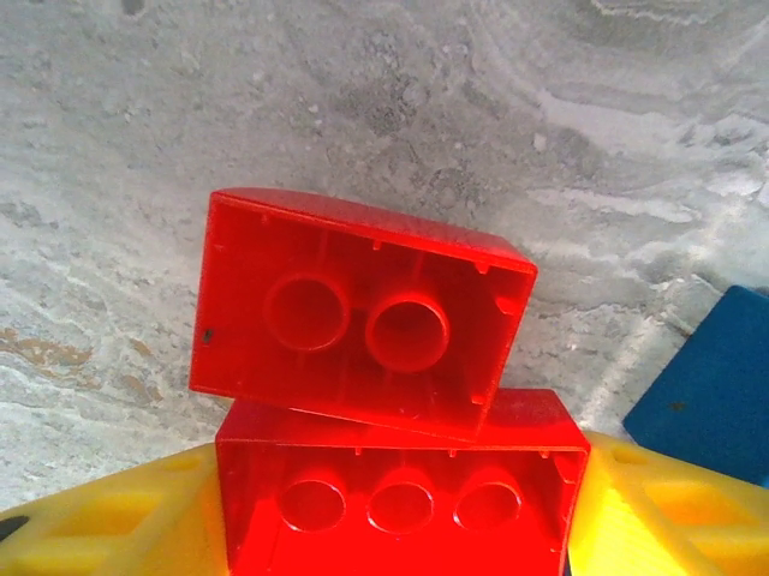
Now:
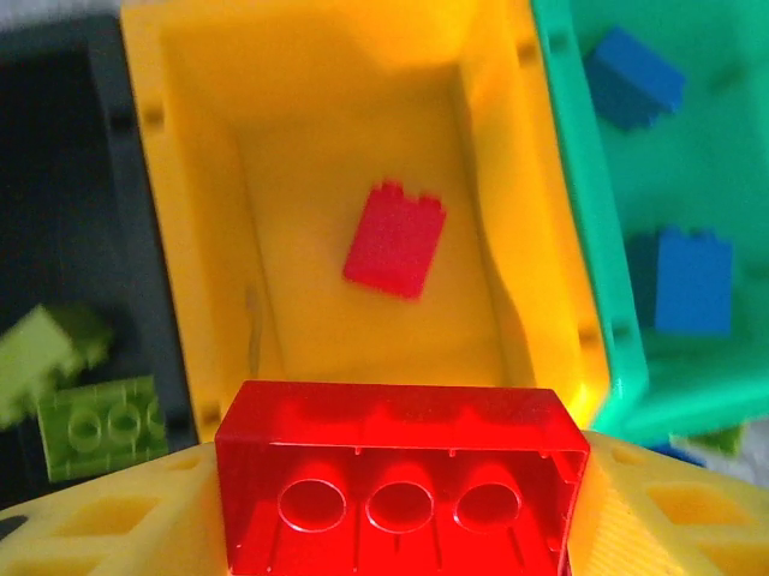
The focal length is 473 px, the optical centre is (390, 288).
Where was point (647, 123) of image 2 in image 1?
out of view
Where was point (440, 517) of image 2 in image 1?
moved
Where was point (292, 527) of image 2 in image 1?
moved
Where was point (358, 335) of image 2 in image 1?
out of view
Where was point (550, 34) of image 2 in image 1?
out of view
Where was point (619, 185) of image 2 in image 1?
out of view
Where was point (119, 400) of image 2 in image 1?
out of view
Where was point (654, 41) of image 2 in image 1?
out of view
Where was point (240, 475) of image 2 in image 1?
on the gripper
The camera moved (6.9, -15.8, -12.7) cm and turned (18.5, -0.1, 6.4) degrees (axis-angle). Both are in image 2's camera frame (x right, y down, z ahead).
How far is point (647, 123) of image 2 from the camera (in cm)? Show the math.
Same point in image 1: out of view, so can't triangulate
Depth by eye ≈ 20.5 cm
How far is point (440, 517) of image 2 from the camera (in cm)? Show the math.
Same point in image 1: it moved, so can't triangulate
Depth by eye ≈ 7.6 cm
